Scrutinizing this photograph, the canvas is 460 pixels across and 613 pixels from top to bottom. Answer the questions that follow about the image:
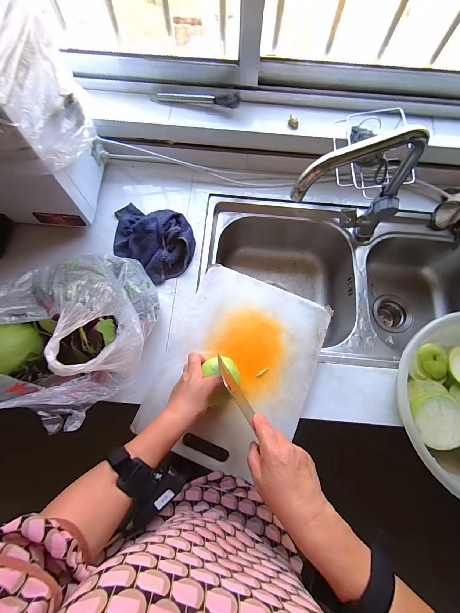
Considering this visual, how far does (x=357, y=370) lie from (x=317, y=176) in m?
0.374

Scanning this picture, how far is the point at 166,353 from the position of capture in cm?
53.2

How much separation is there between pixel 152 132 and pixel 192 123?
0.309ft

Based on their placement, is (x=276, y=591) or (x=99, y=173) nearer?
(x=276, y=591)

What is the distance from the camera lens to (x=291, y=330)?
1.808 ft

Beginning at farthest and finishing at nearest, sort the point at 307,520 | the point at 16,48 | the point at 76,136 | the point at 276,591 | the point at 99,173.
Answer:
the point at 99,173 > the point at 76,136 > the point at 16,48 > the point at 307,520 > the point at 276,591

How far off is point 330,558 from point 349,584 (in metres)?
0.024

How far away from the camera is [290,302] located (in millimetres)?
573

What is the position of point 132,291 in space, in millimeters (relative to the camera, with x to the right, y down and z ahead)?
(-179, -27, 494)

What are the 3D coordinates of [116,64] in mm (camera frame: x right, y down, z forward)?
(-228, -487, 545)

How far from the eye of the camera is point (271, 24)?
0.538 m

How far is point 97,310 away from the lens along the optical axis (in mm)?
372

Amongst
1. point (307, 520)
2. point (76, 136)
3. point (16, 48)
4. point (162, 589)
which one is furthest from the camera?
point (76, 136)

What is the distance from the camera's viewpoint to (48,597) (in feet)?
0.715

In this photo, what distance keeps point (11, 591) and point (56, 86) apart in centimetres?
62.8

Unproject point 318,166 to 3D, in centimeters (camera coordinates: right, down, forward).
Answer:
(12.6, -20.1, 39.0)

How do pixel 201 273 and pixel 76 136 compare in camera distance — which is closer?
pixel 76 136

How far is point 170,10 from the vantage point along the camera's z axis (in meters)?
0.530

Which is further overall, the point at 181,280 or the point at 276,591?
the point at 181,280

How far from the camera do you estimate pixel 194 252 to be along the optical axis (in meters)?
0.610

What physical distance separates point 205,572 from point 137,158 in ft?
2.499

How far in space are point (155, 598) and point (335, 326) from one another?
0.639 meters

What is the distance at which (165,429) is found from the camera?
370mm
